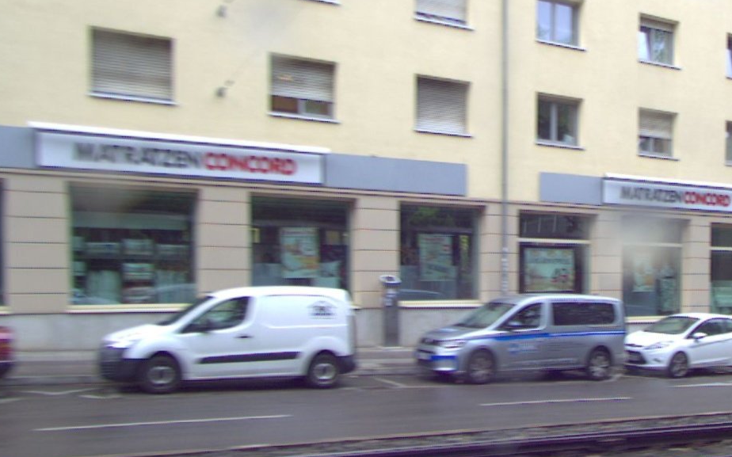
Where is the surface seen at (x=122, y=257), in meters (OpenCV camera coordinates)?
(-12.60, 1.60, 43.86)

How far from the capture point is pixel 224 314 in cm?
1374

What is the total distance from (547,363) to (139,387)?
26.0ft

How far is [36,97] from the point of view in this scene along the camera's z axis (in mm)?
17548

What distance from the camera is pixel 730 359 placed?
1859cm

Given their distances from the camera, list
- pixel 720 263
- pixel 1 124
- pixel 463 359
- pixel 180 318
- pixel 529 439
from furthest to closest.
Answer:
pixel 720 263 → pixel 1 124 → pixel 463 359 → pixel 180 318 → pixel 529 439

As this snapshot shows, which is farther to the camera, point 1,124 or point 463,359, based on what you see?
point 1,124

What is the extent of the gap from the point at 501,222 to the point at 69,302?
1076 cm

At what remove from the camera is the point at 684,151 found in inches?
949

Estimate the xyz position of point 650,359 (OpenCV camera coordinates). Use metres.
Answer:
(6.65, 2.93, 17.36)

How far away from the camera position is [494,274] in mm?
21232

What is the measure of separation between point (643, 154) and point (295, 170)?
11.0 metres

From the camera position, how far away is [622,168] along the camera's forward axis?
74.8 ft

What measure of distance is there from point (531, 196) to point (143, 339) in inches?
481

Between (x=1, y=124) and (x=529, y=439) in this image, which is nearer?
(x=529, y=439)

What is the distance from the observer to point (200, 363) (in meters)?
13.5

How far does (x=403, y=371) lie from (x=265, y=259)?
27.5 m

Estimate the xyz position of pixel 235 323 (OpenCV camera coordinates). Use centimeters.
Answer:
(-216, 158, 1371)

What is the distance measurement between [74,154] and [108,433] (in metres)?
10.8

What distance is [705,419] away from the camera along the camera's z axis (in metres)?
8.38

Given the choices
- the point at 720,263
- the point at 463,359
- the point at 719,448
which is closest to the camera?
the point at 719,448

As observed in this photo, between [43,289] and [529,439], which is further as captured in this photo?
[43,289]

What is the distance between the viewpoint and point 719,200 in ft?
80.9
